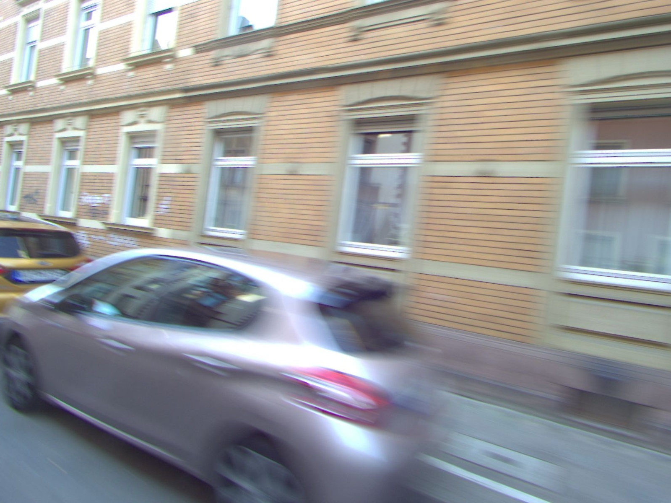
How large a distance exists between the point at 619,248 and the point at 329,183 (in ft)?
12.8

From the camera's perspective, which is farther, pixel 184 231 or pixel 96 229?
pixel 96 229

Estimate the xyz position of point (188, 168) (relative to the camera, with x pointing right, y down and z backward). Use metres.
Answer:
(-2.84, -1.54, -8.14)

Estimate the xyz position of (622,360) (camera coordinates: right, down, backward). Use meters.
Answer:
(3.04, 1.10, -4.28)

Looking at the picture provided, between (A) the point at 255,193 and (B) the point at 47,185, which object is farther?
(B) the point at 47,185

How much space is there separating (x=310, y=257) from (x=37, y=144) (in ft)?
32.4

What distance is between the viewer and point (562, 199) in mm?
4732

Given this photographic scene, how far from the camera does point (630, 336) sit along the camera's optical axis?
14.0ft

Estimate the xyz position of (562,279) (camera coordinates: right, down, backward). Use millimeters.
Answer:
(2583, 309, -4652)

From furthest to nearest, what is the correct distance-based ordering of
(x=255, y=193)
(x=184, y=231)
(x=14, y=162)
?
(x=14, y=162), (x=184, y=231), (x=255, y=193)

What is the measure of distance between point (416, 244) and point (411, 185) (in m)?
1.17

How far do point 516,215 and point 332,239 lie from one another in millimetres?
2636

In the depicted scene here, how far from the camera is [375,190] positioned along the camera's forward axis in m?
6.67

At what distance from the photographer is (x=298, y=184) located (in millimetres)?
6743

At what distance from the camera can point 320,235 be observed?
642 cm

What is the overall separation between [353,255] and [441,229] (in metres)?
1.38

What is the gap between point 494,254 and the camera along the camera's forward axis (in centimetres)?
505

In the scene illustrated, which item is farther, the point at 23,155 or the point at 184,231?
the point at 23,155

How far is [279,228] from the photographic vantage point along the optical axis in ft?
22.6

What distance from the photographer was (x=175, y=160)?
27.7ft

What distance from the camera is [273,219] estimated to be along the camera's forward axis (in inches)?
274

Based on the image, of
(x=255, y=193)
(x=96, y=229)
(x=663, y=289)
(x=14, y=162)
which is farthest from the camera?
(x=14, y=162)

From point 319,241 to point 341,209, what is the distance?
584 mm
